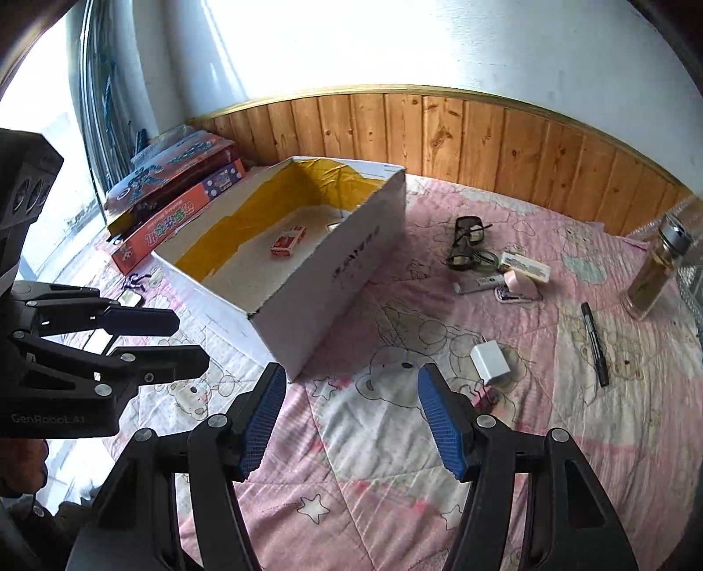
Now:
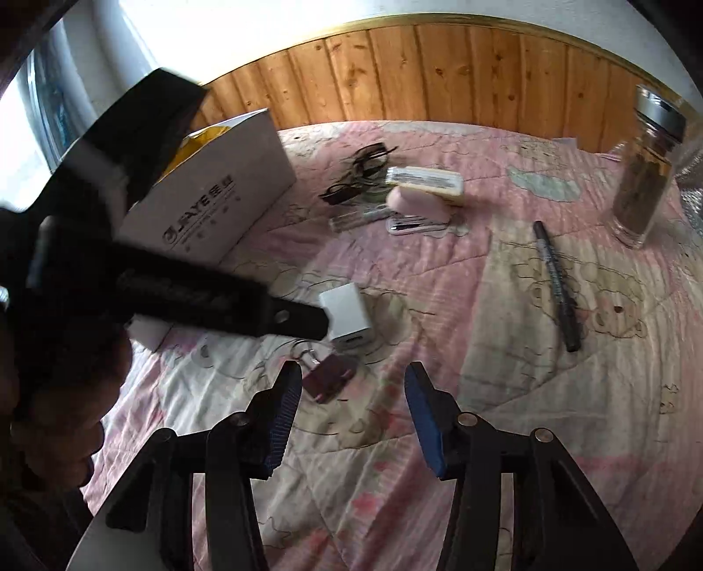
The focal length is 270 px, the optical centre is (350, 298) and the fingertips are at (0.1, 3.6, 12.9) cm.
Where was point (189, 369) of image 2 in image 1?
[355, 401]
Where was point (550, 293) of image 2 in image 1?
[591, 351]
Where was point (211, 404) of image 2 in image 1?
[388, 430]
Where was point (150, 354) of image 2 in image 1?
[290, 385]
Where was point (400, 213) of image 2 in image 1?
[509, 289]
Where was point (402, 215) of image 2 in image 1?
[508, 290]
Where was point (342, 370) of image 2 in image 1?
[493, 397]
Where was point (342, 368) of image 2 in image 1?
[492, 396]
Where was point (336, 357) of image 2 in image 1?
[491, 389]
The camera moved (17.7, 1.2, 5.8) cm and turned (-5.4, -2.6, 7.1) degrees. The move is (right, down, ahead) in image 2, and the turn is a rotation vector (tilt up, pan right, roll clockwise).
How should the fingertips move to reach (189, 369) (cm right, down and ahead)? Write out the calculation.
Same point in image 1: (355, 401)
Lens distortion: too large to triangulate
Depth: about 20.1 cm
Right of the camera: about -14.2 cm
Down from the camera: about 6.3 cm
From the fingertips = (right, down, depth) - fingertips = (-14.2, 6.3, 20.1) - (0.1, 3.6, 12.9) = (-14.3, 2.7, 7.2) cm
Is that point where the fingertips would close? no
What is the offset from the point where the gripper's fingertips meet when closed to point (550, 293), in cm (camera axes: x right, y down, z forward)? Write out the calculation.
Same point in image 1: (591, 351)
Lens distortion: too large to triangulate
Depth: about 17.1 cm
Right of the camera: about 16.0 cm
Down from the camera: about -0.4 cm
From the fingertips = (right, down, depth) - fingertips = (16.0, -0.4, 17.1) - (0.1, 3.6, 12.9) = (15.9, -4.0, 4.2) cm
Is that point where the fingertips would close? no
